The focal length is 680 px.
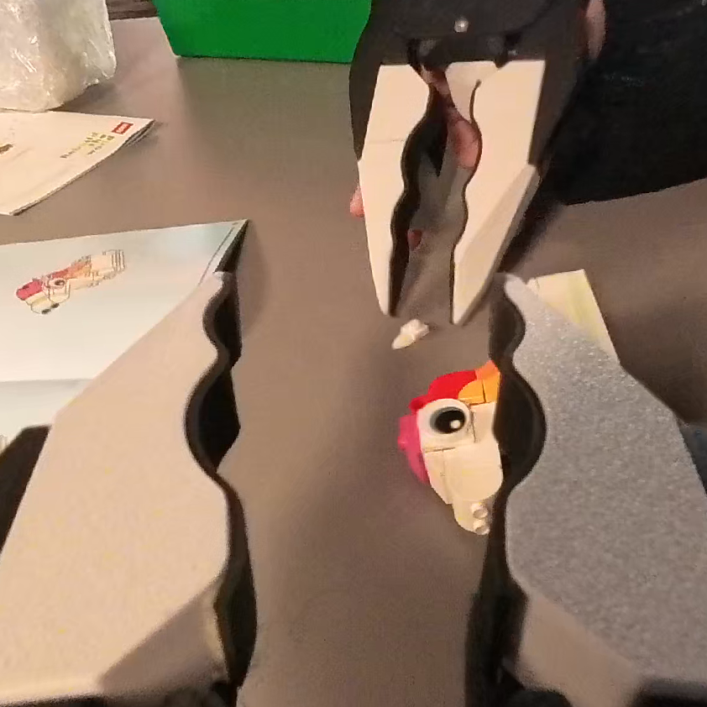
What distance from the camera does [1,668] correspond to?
0.211 ft

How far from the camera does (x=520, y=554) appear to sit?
74 millimetres

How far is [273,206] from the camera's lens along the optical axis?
14.62 inches

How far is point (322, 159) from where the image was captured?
0.406 metres

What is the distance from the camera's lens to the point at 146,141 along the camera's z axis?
46.7 cm

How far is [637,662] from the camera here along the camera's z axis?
6.4 cm

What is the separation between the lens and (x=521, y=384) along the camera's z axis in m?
0.103

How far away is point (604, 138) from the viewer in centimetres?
34.3

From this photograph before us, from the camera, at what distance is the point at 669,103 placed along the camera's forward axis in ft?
1.143

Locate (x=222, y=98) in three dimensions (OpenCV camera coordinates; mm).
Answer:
(-97, -193, 510)
